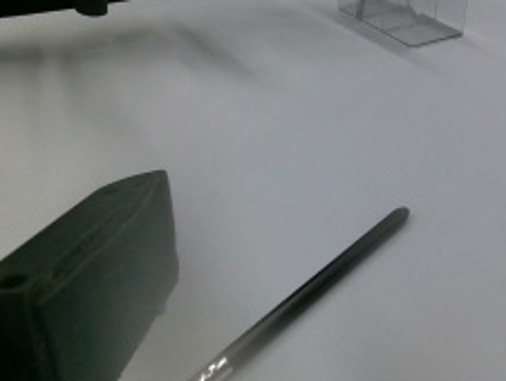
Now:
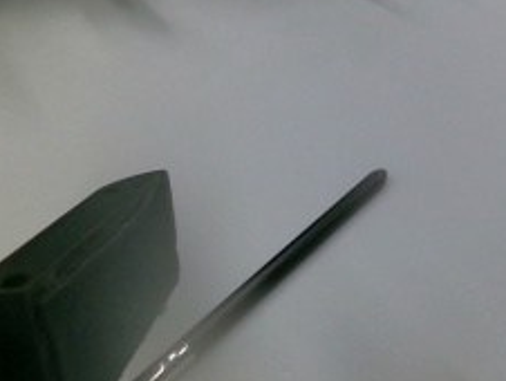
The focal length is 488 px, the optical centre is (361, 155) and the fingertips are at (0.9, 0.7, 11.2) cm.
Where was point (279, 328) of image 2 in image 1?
[307, 348]
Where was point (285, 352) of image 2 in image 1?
[313, 370]
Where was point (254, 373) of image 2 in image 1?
out of view
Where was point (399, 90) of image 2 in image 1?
[421, 135]
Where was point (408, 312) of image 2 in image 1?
[425, 336]
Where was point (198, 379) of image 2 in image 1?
out of view
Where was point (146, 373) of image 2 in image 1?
out of view
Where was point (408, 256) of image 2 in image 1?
[427, 286]
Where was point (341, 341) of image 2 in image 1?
[363, 361]
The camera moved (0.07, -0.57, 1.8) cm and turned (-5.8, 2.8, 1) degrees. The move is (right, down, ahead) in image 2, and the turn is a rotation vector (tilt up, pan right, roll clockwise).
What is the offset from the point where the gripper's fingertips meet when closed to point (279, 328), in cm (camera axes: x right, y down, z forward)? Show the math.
Match in image 1: (307, 348)
Lens distortion: small
With the camera's turn undone = (307, 348) rotated by (5.8, -2.8, -1) degrees = (288, 295)
Disparity in y = 295 - 328 = -33 px
Pixels from centre = 295 - 155 = 140 px
Depth = (focal length × move down - pixels from centre × move ahead) / disparity = (488 × (-0.57) - 140 × 1.8) / (-33) = (-278.16 - 252) / (-33) = -530.16 / (-33) = 16.1 cm
Right of the camera = (x - centre x) × depth / focal length = (279 - 361) × 16.1 / 488 = -2.7 cm
Down from the camera = (y - centre y) × depth / focal length = (328 - 155) × 16.1 / 488 = 5.7 cm
Offset = (right, down, depth) - fingertips = (-2.7, 5.7, 16.1) - (0.9, 0.7, 11.2) = (-3.6, 5.0, 4.9) cm
Is that point where the fingertips would close? no
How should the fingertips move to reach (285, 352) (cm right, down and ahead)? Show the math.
Match in image 1: (313, 370)
Lens distortion: small
With the camera's turn undone = (313, 370) rotated by (5.8, -2.8, -1) degrees = (294, 315)
Disparity in y = 315 - 352 = -37 px
Pixels from centre = 315 - 155 = 160 px
Depth = (focal length × move down - pixels from centre × move ahead) / disparity = (488 × (-0.57) - 160 × 1.8) / (-37) = (-278.16 - 288) / (-37) = -566.16 / (-37) = 15.3 cm
Right of the camera = (x - centre x) × depth / focal length = (285 - 361) × 15.3 / 488 = -2.4 cm
Down from the camera = (y - centre y) × depth / focal length = (352 - 155) × 15.3 / 488 = 6.2 cm
Offset = (right, down, depth) - fingertips = (-2.4, 6.2, 15.3) - (0.9, 0.7, 11.2) = (-3.3, 5.5, 4.1) cm
Is that point where the fingertips would close? no
